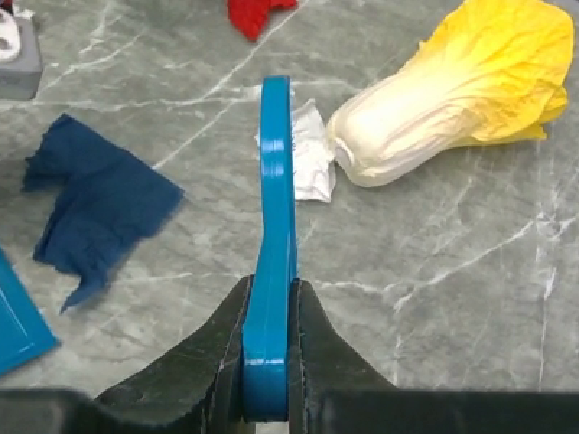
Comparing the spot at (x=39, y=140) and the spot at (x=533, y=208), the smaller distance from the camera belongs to the spot at (x=39, y=140).
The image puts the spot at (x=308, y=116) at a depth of 49cm.
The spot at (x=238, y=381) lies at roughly 9cm from the camera.
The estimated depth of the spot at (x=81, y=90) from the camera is 46cm.
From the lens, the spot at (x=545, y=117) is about 47cm away.
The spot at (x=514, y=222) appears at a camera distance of 51cm.
